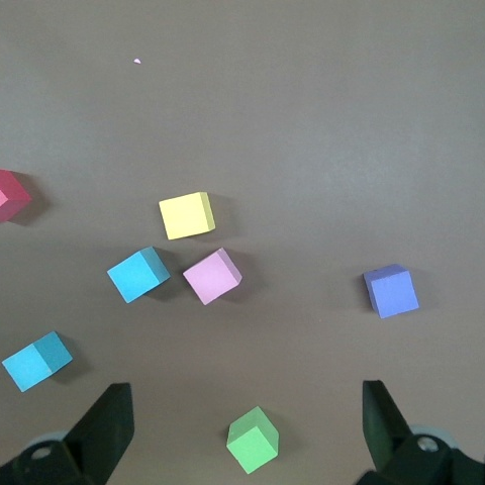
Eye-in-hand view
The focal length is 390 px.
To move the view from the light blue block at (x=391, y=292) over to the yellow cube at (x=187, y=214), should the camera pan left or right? left
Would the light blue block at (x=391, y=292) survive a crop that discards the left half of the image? yes
